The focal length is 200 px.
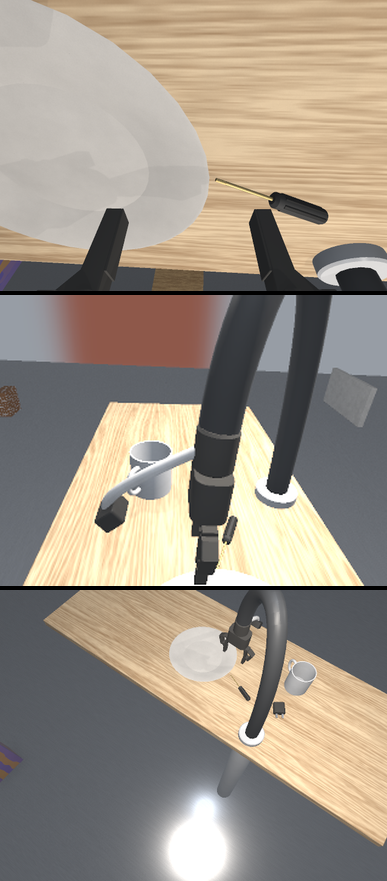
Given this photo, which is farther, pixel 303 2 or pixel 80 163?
pixel 80 163

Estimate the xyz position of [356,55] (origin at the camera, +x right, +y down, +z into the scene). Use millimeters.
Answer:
(98, -55, 122)

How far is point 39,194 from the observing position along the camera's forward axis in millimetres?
220

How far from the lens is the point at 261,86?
0.137 meters

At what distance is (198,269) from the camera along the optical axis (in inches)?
13.03

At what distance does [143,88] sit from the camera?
0.399 feet

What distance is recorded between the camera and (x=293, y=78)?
0.435ft

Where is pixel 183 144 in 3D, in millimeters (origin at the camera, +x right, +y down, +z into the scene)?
(-7, -1, 147)

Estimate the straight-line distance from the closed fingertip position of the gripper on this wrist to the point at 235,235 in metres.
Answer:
0.172

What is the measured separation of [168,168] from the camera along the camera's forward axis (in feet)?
0.576

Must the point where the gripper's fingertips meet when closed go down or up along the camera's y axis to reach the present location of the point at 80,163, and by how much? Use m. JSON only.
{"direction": "up", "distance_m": 0.023}

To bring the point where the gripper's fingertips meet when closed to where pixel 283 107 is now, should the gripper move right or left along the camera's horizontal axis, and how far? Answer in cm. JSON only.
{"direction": "right", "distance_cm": 6.8}

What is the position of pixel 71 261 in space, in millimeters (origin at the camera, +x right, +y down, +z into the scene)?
(-205, 194, 339)

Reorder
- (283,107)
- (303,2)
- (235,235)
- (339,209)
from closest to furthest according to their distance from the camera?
(303,2)
(283,107)
(339,209)
(235,235)

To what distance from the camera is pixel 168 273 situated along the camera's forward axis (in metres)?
2.229

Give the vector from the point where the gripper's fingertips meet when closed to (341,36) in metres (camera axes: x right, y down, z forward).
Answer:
(0.088, -0.103, 0.001)

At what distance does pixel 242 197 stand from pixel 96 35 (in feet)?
0.604

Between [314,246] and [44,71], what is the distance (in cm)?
34.3

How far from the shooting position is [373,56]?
0.400ft

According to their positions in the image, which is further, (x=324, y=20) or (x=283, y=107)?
(x=283, y=107)

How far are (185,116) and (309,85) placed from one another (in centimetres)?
8.6

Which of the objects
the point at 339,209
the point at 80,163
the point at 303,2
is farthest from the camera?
the point at 339,209

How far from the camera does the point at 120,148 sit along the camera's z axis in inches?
6.82

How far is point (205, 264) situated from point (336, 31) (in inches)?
13.04

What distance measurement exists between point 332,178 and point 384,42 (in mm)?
116

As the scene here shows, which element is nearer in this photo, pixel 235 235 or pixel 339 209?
pixel 339 209

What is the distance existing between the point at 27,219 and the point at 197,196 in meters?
0.205
